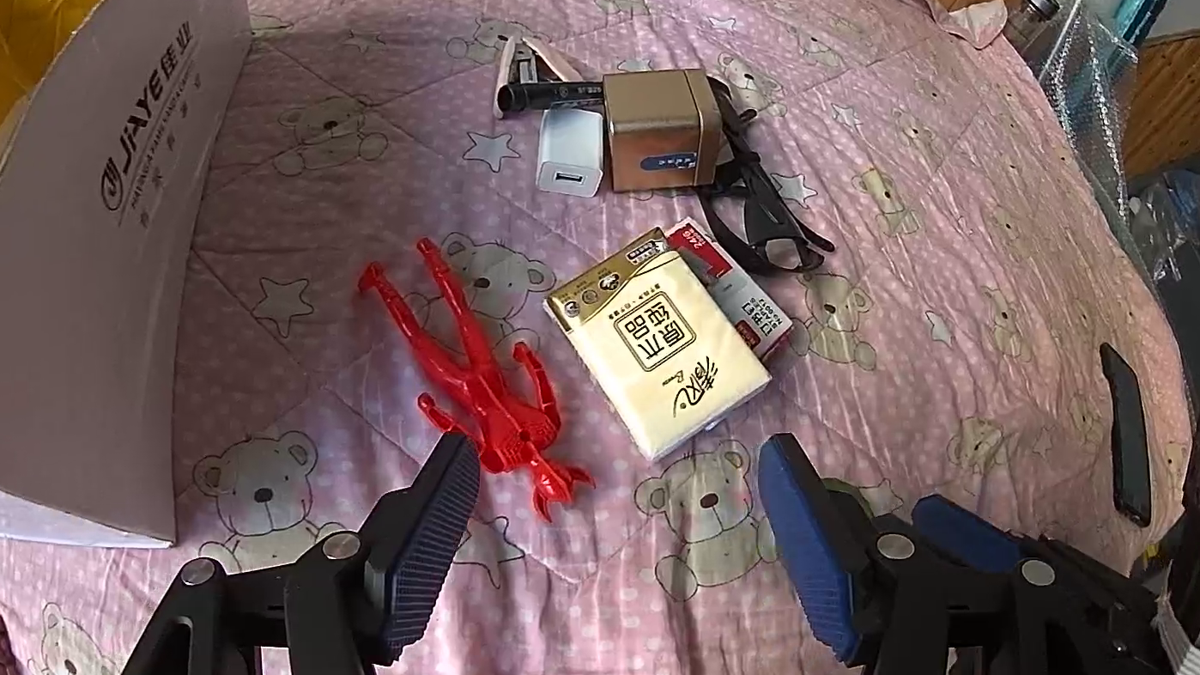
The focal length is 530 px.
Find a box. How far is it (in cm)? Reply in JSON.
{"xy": [663, 114], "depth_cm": 23.2}
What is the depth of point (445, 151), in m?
0.251
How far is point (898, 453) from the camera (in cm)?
23.5
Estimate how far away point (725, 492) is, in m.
0.200
